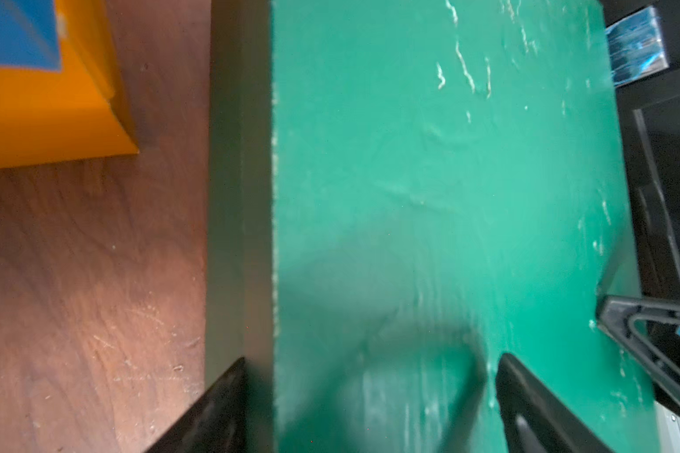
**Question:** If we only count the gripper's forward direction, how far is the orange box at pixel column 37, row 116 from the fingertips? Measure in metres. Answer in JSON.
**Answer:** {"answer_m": 0.032}

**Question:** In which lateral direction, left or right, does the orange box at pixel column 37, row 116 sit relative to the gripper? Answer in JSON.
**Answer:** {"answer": "left"}

